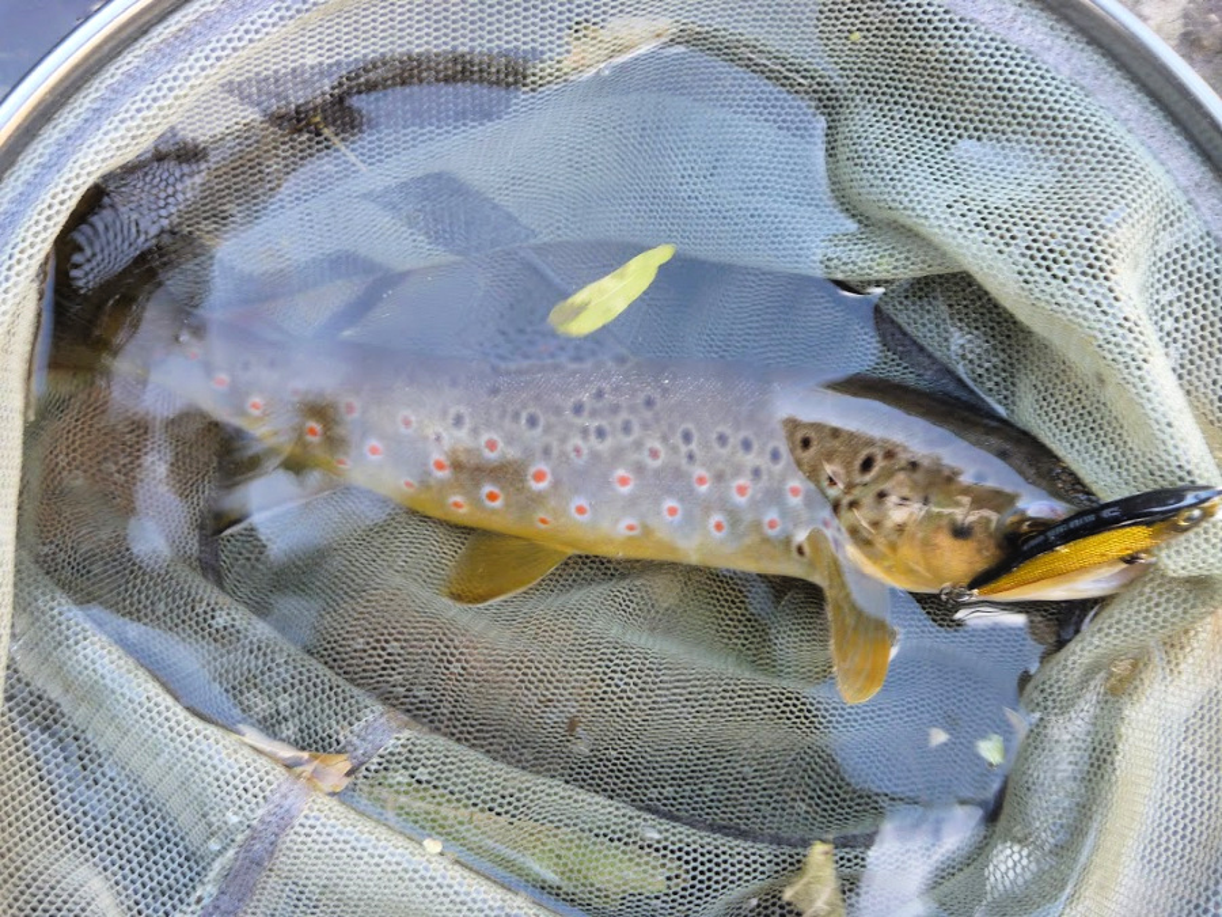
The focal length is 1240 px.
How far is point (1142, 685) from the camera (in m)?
0.336
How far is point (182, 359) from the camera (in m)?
0.373
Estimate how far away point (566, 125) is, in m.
0.371
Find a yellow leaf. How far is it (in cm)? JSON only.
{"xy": [608, 295], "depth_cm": 39.1}
